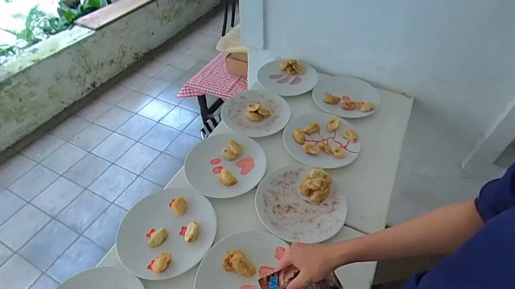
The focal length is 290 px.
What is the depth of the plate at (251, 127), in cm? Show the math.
Endpoints: (220, 113), (290, 113)
True size ≈ 20.6 cm
Size in the image = 290 − 220 = 70 px
Depth = focal length × true size / size in the image = 290 × 20.6 / 70 = 85.3 cm
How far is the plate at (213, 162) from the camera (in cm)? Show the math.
Endpoints: (183, 165), (266, 165)
True size ≈ 21.0 cm
Size in the image = 266 − 183 = 83 px
Depth = focal length × true size / size in the image = 290 × 21.0 / 83 = 73.4 cm
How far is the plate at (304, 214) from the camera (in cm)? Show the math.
Endpoints: (254, 204), (347, 204)
True size ≈ 21.0 cm
Size in the image = 347 − 254 = 93 px
Depth = focal length × true size / size in the image = 290 × 21.0 / 93 = 65.5 cm
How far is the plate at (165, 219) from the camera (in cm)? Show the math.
Endpoints: (116, 233), (216, 233)
True size ≈ 20.9 cm
Size in the image = 216 − 116 = 100 px
Depth = focal length × true size / size in the image = 290 × 20.9 / 100 = 60.6 cm
